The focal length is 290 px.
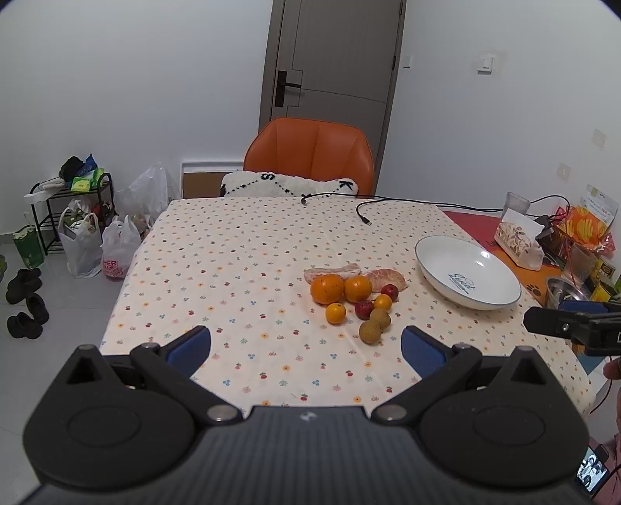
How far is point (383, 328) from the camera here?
334 millimetres

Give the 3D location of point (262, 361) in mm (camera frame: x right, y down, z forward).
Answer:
(-47, 106, 286)

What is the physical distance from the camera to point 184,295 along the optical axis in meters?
0.353

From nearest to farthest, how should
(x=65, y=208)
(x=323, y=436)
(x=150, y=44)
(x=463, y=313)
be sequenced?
(x=323, y=436) < (x=463, y=313) < (x=150, y=44) < (x=65, y=208)

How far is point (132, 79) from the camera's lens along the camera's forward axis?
125.8 centimetres

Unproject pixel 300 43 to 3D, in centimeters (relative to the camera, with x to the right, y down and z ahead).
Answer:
(-4.6, -131.5, 140.3)

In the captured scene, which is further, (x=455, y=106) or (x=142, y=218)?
(x=142, y=218)

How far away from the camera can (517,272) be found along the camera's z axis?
523 millimetres

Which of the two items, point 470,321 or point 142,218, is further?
point 142,218

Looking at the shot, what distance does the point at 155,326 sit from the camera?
30.0 centimetres

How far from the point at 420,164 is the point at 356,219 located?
1.156 meters

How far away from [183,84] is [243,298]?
1641 millimetres

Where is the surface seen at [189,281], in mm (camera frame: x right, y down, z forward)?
(-164, 31, 378)

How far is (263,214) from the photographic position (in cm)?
59.2

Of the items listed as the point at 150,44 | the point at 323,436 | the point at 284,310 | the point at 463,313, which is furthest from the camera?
the point at 150,44

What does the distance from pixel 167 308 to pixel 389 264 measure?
1.152 ft

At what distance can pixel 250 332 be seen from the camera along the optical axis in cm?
31.9

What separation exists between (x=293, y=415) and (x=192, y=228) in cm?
50.6

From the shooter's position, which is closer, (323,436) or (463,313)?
(323,436)

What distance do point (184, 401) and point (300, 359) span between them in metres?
0.244

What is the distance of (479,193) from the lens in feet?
3.671

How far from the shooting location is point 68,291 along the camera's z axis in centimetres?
128.8

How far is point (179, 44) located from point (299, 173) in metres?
1.208
